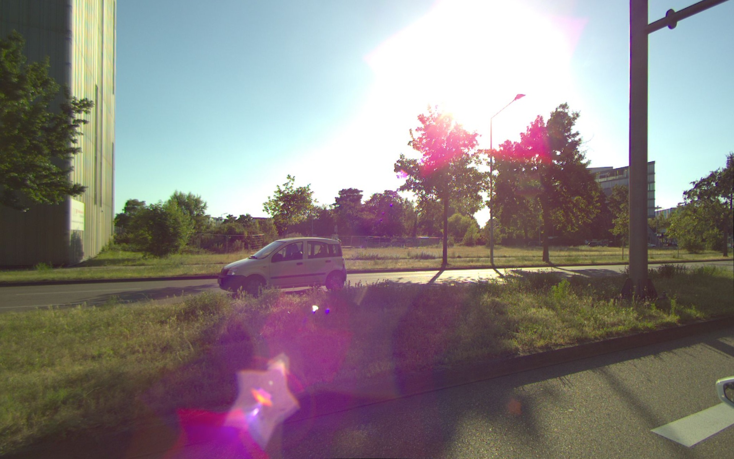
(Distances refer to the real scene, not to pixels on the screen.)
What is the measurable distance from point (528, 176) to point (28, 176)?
27.8 meters

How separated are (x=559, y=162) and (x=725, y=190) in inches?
1133

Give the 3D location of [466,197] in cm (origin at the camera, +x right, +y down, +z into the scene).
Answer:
(645, -223, 2522)

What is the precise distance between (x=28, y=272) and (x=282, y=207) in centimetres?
1061

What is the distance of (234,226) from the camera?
44.0 meters

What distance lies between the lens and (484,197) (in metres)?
27.0

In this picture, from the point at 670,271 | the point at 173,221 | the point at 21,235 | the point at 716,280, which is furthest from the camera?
the point at 173,221

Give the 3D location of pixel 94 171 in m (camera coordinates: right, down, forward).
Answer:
(-19.88, -4.22, 27.18)

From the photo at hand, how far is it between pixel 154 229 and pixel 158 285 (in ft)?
50.4

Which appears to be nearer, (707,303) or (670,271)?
(707,303)

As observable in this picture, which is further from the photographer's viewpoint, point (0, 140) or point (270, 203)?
point (270, 203)

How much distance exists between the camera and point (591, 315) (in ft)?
19.4

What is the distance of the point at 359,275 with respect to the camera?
1119 centimetres

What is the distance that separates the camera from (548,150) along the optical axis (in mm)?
25896

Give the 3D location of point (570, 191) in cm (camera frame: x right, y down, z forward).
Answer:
(1467, -287, 2742)

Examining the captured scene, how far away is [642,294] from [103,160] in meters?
36.5

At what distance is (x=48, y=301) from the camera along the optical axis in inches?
340

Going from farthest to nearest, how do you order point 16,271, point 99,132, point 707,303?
point 99,132, point 16,271, point 707,303

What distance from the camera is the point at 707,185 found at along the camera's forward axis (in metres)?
41.5

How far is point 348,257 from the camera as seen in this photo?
11.0m

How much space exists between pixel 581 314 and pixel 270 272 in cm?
718

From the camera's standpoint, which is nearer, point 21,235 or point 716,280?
point 716,280

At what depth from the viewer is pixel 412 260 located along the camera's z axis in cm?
2500
